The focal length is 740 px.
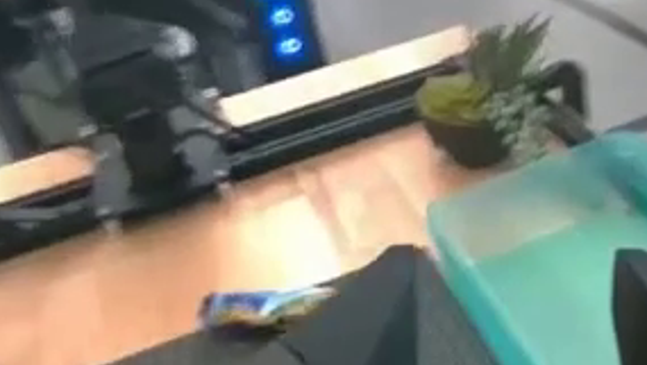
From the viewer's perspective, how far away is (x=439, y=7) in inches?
122.45

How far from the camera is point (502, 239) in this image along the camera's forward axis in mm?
562

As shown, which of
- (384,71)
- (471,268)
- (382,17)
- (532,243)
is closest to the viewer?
(471,268)

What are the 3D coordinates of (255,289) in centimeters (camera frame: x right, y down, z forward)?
(-5.1, 8.5, 60.8)

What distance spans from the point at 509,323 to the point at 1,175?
612mm

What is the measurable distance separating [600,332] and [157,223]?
418 mm

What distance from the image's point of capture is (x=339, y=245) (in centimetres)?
62.5

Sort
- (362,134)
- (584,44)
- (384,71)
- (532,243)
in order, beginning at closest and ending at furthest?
(532,243) → (362,134) → (384,71) → (584,44)

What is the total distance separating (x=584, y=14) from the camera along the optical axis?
9.159 feet

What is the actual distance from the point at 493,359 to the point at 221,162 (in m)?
0.352

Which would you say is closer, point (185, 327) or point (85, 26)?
point (185, 327)

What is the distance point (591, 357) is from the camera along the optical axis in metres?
0.465

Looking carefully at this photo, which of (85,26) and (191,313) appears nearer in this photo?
(191,313)

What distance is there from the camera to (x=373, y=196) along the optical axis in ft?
2.213

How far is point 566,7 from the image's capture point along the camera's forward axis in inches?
113.57

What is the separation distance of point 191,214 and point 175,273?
0.263 ft

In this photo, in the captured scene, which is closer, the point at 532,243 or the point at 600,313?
the point at 600,313

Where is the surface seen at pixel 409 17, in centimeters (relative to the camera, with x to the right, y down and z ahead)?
(37.4, -70.9, 310.0)

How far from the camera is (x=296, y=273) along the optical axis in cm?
61.1

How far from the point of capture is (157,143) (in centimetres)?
71.3

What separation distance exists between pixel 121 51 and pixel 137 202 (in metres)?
0.142

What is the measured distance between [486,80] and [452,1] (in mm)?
2639

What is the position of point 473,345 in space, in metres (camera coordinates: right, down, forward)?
(0.104, 0.113, 0.501)
